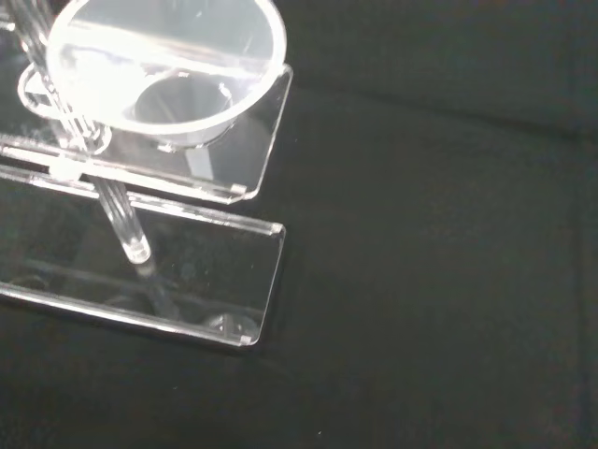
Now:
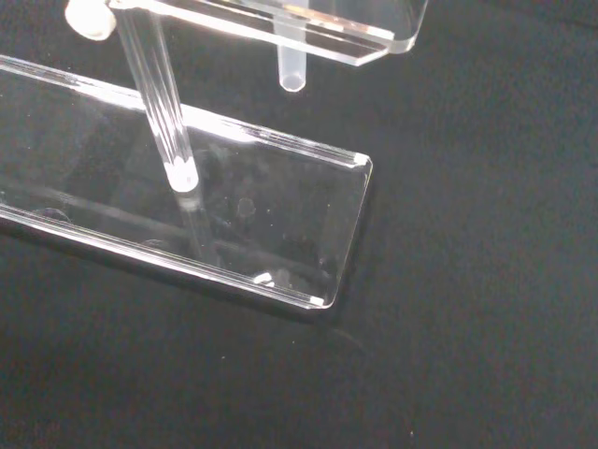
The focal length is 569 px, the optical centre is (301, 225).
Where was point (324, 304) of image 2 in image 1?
[251, 341]
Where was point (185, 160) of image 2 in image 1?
[138, 240]
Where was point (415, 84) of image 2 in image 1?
[317, 165]
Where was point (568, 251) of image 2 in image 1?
[434, 286]
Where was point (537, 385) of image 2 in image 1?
[413, 389]
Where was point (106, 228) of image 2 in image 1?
[79, 296]
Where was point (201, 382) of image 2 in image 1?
[159, 409]
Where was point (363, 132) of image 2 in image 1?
[278, 205]
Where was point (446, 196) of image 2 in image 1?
[342, 251]
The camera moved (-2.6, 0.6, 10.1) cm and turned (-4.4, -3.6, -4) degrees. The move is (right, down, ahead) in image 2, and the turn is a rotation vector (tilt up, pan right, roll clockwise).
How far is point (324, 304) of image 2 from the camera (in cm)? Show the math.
In image 1: (251, 341)
Lens distortion: small
With the camera's turn undone = (251, 341) rotated by (4.4, 3.6, 4) degrees = (281, 293)
Parallax in x = 281 - 324 = -43 px
Pixels from centre = 281 - 301 = -20 px
Depth = (focal length · move right - pixels from centre · move ahead) / parallax = (569 · (-2.6) - (-20) · 10.1) / (-43) = (-1479.4 - (-202)) / (-43) = -1277.4 / (-43) = 29.7 cm
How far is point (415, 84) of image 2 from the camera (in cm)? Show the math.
In image 1: (317, 165)
Lens distortion: small
With the camera's turn undone = (317, 165) rotated by (4.4, 3.6, 4) degrees = (359, 123)
Parallax in x = 359 - 415 = -56 px
Pixels from centre = 359 - 301 = 58 px
Depth = (focal length · move right - pixels from centre · move ahead) / parallax = (569 · (-2.6) - 58 · 10.1) / (-56) = (-1479.4 - 585.8) / (-56) = -2065.2 / (-56) = 36.9 cm
